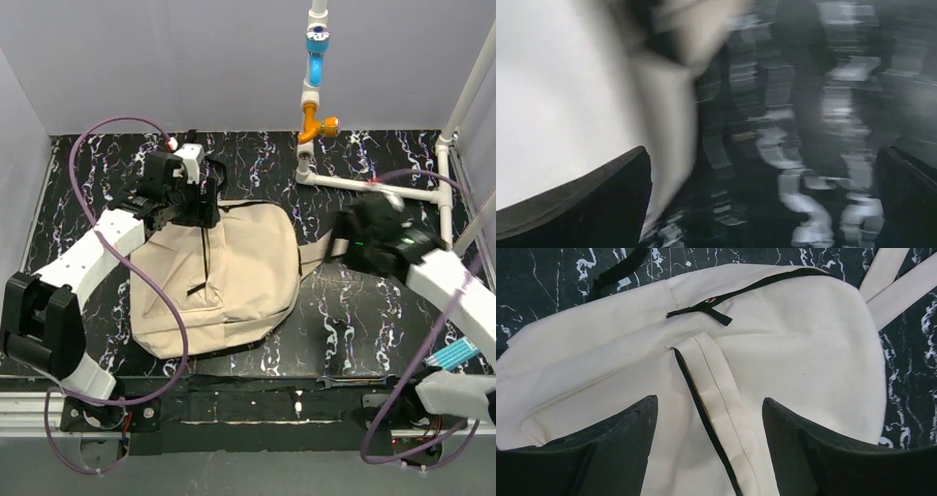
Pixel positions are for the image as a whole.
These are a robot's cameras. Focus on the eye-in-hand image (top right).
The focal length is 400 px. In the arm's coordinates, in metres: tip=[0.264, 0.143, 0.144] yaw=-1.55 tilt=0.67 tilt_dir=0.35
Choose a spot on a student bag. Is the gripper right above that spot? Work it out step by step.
Student bag: pixel (499, 44)
Spot straight below the gripper: (805, 83)
Gap right in the image ≈ -0.169 m
Gap up in the image ≈ 0.032 m
Image right, in the arm's axes = (cos(yaw), sin(yaw)) = (cos(-1.55), sin(-1.55)) = (0.021, -1.000)
Image up, in the arm's axes = (-sin(yaw), cos(yaw)) = (1.000, 0.021)
Move = gap right · image right + gap up · image up = -0.169 · (0.021, -1.000) + 0.032 · (1.000, 0.021) = (0.028, 0.170) m
Goal = tip + move = (0.264, 0.143) + (0.028, 0.170) = (0.292, 0.313) m
Length of the move = √(0.028² + 0.170²) = 0.172 m
Lined up (within 0.02 m)? 0.172 ≥ 0.02, so no
